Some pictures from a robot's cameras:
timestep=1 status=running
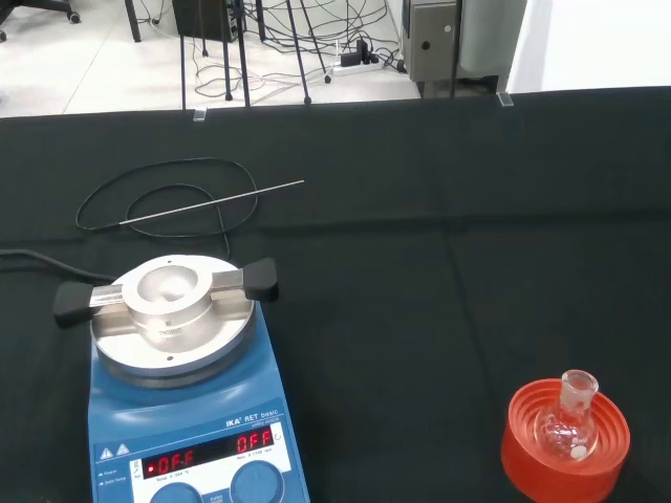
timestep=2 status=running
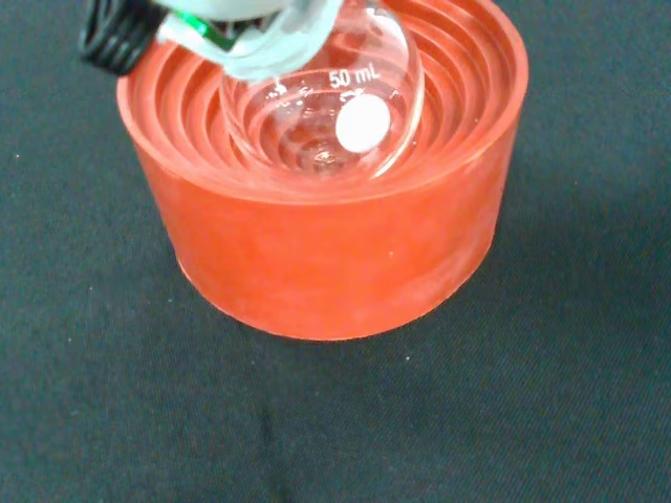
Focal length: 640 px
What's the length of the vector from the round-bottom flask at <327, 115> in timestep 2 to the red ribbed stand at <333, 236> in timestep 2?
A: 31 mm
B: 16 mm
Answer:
A
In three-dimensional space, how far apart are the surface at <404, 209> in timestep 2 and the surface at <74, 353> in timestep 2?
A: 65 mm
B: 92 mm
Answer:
B
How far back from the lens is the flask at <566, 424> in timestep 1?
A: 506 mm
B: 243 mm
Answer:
A
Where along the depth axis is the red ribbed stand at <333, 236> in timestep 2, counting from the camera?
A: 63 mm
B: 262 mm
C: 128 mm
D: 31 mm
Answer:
C
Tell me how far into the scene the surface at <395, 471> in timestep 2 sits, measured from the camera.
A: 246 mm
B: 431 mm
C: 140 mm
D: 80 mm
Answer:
C
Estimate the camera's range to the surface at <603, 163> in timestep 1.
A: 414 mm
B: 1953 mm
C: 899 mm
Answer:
C
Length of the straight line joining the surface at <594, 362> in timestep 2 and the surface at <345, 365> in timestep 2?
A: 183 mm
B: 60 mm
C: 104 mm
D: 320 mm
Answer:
B
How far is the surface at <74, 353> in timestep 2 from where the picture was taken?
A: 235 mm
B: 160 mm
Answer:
B
